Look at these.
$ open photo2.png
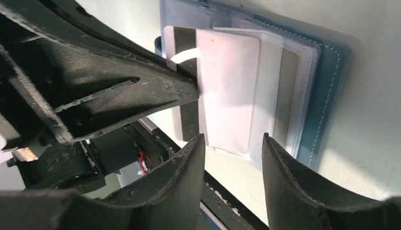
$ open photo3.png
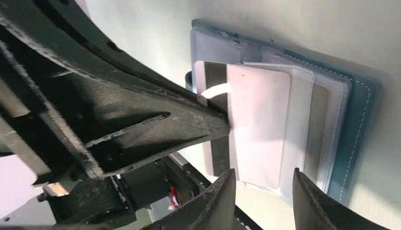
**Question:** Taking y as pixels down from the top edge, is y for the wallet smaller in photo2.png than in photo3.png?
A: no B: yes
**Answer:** B

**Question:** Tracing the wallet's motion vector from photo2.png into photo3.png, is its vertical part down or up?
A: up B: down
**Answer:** B

